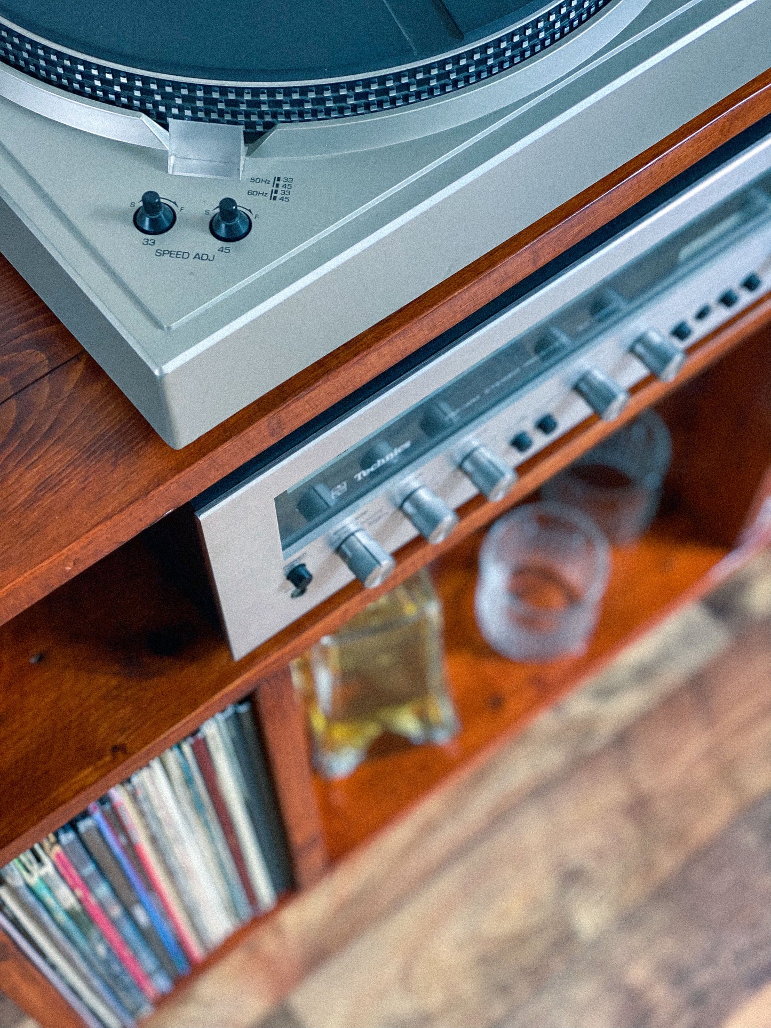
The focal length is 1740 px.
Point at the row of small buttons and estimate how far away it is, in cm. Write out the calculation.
Position in the image: (723, 300)
Edge pixels: (673, 335), (760, 277)
Span in the image = sqrt((760 - 673)**2 + (335 - 277)**2) = 105 px
Real span ~ 7.5 cm
Depth = focal length * real span / span in the image = 1740 * 7.5 / 105 = 124.3 cm
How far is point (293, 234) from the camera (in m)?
0.974
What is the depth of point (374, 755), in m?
1.664
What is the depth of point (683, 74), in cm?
103.2
